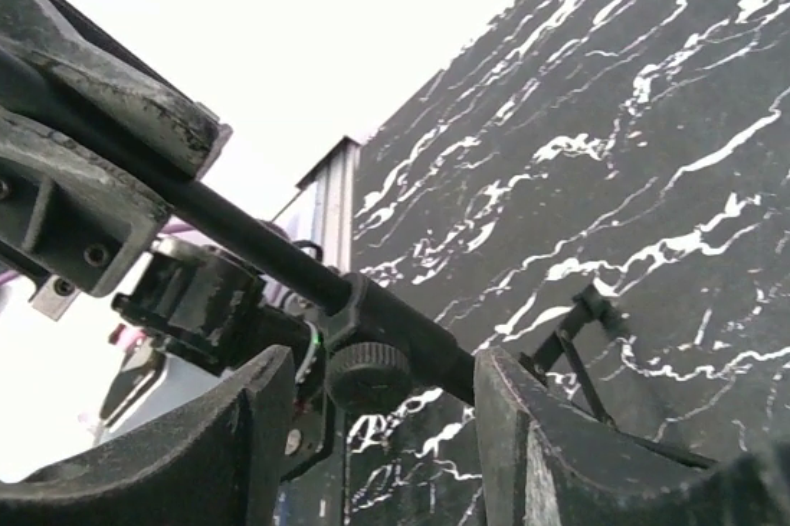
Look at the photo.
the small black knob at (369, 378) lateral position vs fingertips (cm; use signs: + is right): -0.3
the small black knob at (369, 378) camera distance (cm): 15.7
